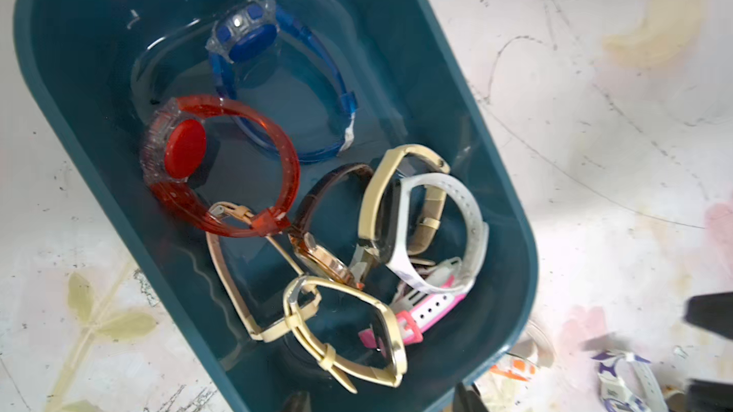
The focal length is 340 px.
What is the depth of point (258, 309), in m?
0.21
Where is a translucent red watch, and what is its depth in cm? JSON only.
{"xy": [172, 153], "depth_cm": 16.4}
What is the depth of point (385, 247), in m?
0.18
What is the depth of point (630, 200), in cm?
28.4
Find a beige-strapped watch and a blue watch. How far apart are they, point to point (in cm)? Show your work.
Beige-strapped watch: at (387, 376), depth ≈ 17.9 cm
Blue watch: at (247, 29), depth ≈ 17.3 cm
Gap across the image ≈ 18.0 cm
Depth gap = 17.9 − 17.3 = 0.6 cm
Straight-line distance = √(gap across the image² + depth gap²) = √(18.0² + 0.6²) = 18.0 cm
